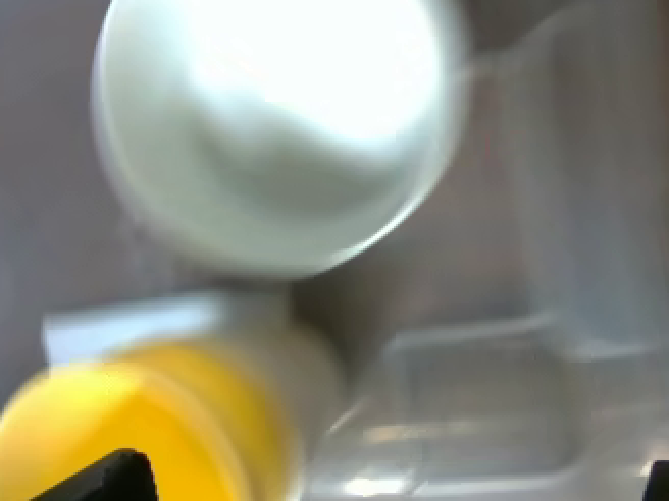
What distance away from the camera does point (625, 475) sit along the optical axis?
0.263 m

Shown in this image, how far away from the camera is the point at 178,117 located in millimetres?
241

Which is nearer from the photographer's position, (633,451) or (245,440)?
(245,440)

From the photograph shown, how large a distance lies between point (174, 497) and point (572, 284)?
0.173 meters

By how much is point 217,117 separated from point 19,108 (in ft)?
0.401

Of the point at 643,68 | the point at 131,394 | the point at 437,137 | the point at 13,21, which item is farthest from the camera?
the point at 13,21

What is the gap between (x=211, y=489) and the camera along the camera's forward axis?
16.8 cm

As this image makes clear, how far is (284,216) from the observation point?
0.845ft

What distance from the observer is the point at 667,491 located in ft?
0.269

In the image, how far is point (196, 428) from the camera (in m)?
0.170

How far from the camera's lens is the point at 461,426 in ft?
0.916

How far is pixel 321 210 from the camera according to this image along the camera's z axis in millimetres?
259

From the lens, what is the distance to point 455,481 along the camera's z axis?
282 mm

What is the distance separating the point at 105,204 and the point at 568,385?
0.727 ft

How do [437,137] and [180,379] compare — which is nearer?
[180,379]

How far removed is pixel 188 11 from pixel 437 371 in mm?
169

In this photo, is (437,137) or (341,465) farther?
(341,465)

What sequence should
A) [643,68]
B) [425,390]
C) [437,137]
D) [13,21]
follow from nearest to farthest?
[437,137], [643,68], [425,390], [13,21]

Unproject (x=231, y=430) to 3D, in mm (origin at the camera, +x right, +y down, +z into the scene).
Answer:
(-27, 48, 177)

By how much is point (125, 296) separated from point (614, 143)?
226mm

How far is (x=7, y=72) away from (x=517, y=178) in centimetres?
23.8

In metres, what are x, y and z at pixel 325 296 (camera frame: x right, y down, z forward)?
(-0.003, 0.020, 0.291)

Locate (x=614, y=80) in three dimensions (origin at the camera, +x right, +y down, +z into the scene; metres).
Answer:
(0.110, -0.067, 0.253)
